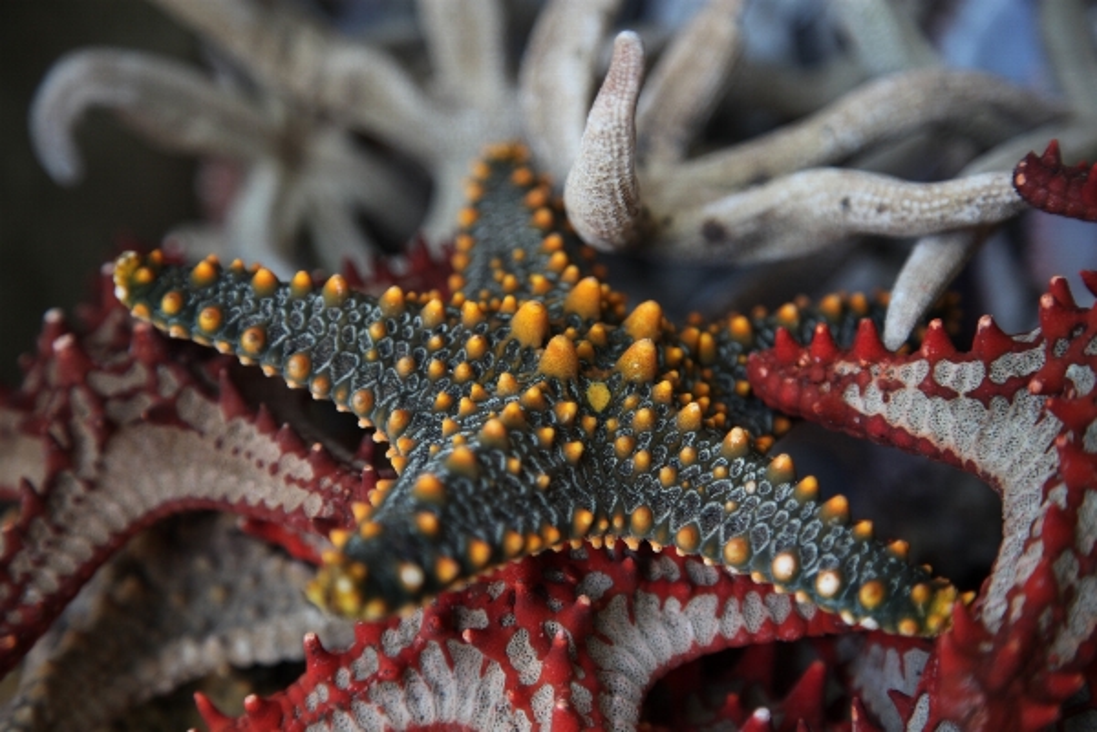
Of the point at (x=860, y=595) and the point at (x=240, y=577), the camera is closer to the point at (x=860, y=595).
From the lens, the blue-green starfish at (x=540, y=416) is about 17 cm away.
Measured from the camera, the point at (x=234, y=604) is 21 cm away.
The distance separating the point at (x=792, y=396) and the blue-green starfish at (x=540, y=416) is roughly 4 cm.
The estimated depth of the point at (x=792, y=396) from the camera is 18 cm.
